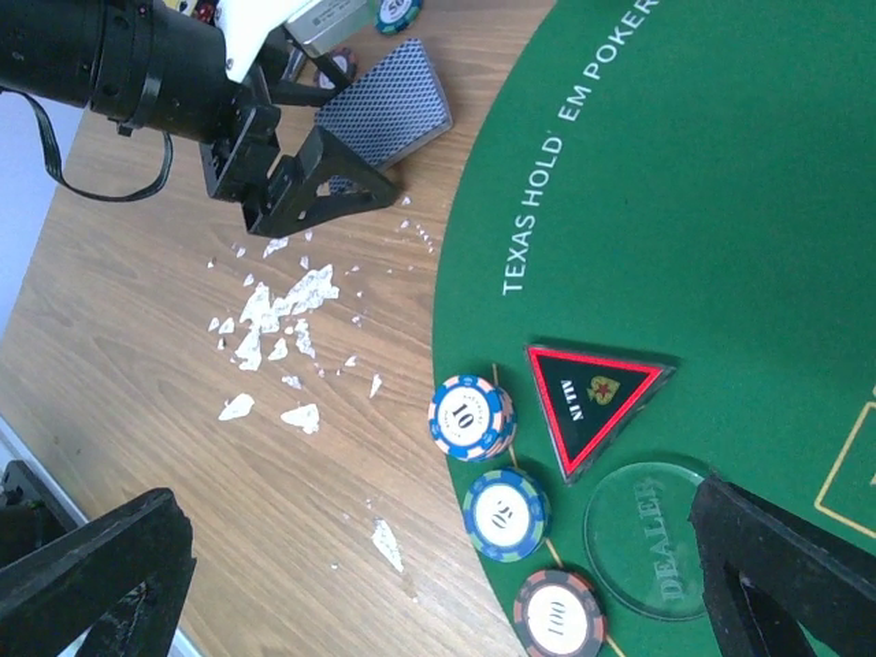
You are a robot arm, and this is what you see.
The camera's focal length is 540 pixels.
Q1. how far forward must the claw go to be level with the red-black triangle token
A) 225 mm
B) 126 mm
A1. B

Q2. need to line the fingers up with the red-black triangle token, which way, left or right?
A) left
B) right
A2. B

